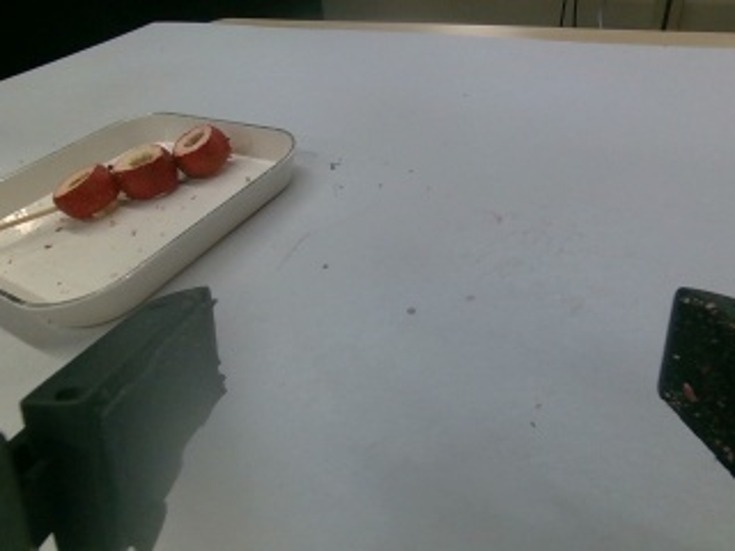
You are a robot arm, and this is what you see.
Between the spot at pixel [632, 478] and the spot at pixel [494, 223], the more distant from the lens is the spot at pixel [494, 223].
The white rectangular tray at [191, 242] is at a depth of 21.5 centimetres.
The spot at pixel [127, 311] is at a depth of 20.4 centimetres.
With the spot at pixel [717, 228] set to zero depth, the spot at pixel [690, 90] sits at 9.1 centimetres.
Measured from the camera, the spot at pixel [276, 526] is 12.9 centimetres away.
